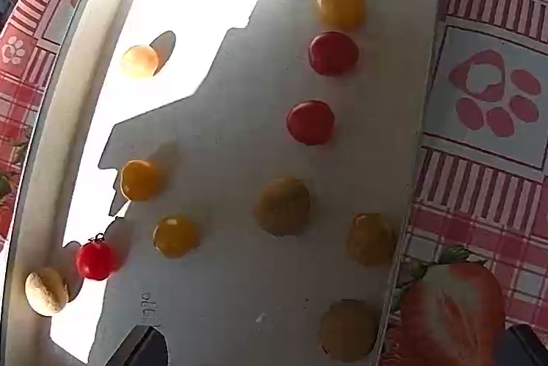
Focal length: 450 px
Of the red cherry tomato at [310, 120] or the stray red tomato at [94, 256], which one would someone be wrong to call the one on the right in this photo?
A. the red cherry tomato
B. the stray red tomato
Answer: B. the stray red tomato
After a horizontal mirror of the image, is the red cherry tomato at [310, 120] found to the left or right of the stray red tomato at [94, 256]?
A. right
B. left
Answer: B. left
